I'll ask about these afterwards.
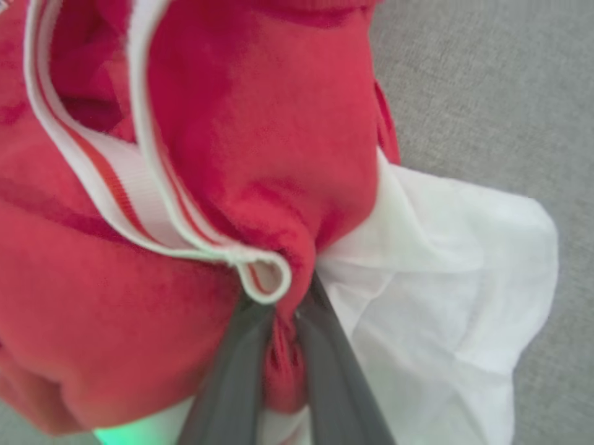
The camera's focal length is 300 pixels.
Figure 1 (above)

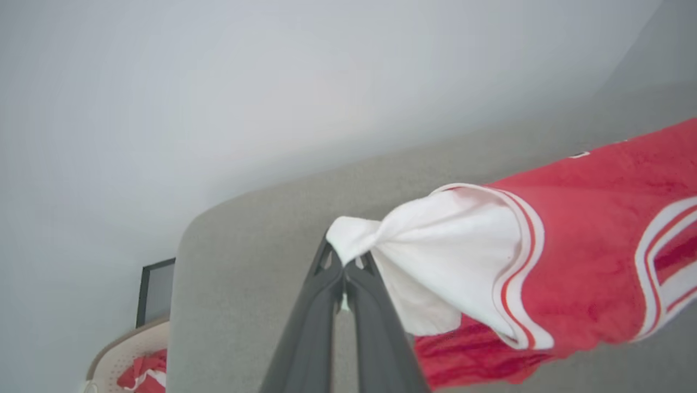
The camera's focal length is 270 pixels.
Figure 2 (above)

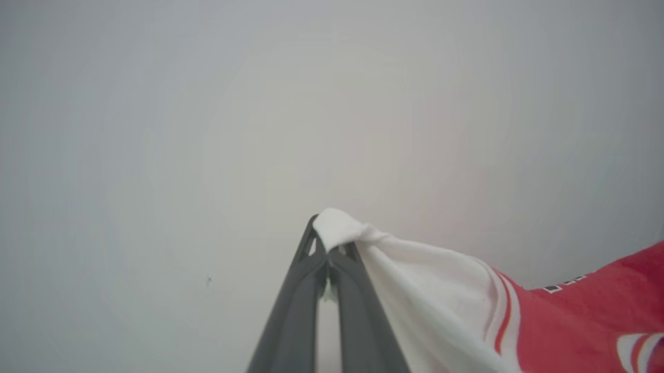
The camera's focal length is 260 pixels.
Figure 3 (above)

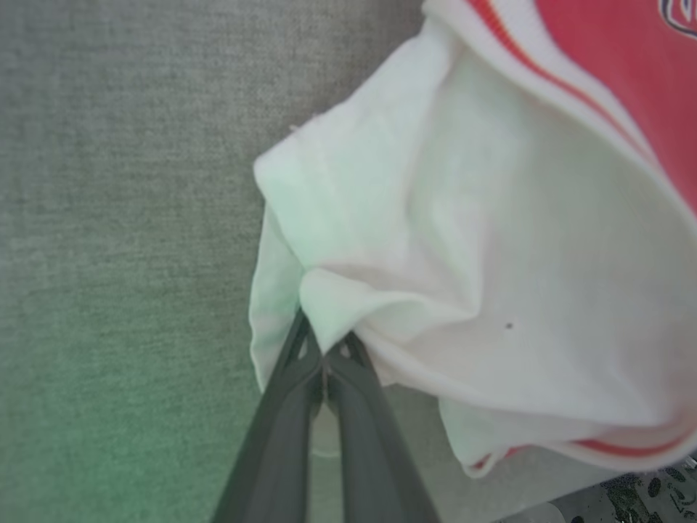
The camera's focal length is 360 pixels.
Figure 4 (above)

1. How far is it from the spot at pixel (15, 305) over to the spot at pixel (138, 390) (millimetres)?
35 mm
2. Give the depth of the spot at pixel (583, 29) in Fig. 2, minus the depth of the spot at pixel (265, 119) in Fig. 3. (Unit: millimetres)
79 mm
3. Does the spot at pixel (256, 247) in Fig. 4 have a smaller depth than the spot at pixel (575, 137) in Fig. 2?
yes
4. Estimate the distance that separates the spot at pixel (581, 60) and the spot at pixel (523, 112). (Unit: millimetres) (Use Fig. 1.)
52 mm
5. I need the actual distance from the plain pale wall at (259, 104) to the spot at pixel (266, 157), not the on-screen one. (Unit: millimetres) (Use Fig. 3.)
73 mm
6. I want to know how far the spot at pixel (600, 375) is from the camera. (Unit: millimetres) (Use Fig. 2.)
276 mm
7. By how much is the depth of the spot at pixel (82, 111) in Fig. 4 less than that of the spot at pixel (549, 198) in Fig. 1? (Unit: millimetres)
50 mm
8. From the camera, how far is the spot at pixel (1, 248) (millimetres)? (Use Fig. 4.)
72 mm
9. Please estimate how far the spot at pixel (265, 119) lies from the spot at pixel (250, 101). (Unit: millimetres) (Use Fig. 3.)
33 mm
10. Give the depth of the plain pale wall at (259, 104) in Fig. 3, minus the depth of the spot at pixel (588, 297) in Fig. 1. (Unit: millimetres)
233 mm
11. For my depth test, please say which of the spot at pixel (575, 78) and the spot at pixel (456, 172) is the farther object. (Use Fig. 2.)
the spot at pixel (575, 78)
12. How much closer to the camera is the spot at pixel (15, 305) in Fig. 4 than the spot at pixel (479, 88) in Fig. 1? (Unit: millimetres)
59 mm
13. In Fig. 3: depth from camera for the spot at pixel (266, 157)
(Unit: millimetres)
349 mm
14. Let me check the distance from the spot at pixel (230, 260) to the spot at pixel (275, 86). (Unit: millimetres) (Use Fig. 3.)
244 mm
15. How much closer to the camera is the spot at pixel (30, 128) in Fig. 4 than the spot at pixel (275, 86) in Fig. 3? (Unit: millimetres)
278 mm
